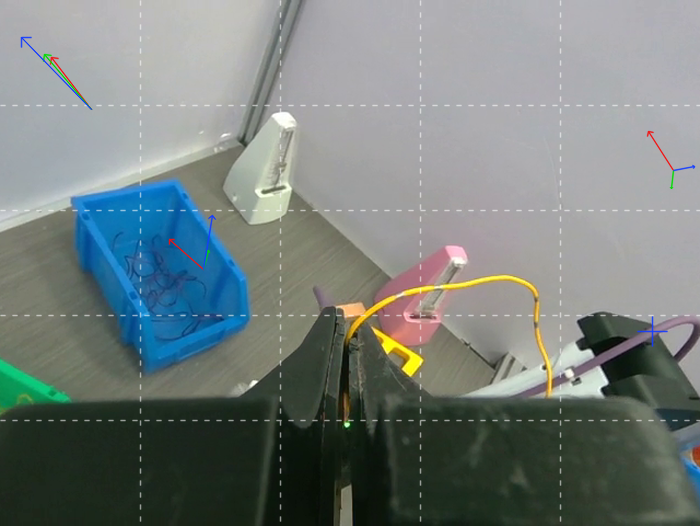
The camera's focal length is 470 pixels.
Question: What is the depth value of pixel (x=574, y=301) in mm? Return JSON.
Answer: {"answer_mm": 828}

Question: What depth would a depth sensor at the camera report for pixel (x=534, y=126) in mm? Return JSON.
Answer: {"answer_mm": 737}

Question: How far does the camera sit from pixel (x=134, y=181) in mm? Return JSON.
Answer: {"answer_mm": 842}

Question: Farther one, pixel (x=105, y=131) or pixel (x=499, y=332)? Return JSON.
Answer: {"answer": "pixel (x=499, y=332)"}

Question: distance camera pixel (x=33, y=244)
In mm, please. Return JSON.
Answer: {"answer_mm": 682}

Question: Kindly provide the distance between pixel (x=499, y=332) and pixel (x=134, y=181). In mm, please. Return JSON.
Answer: {"answer_mm": 745}

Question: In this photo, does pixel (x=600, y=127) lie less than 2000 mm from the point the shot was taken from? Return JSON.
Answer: {"answer": true}

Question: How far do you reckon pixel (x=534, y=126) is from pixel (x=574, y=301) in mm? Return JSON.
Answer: {"answer_mm": 316}

